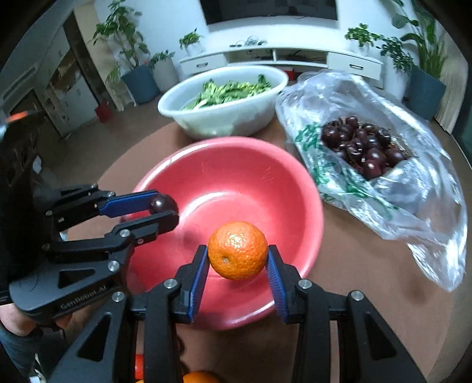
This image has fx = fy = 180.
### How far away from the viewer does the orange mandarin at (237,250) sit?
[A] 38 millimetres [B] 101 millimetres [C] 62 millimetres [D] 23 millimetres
B

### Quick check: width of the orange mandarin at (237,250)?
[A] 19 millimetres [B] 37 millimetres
B

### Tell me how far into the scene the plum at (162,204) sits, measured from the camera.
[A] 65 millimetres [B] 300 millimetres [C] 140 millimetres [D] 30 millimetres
C

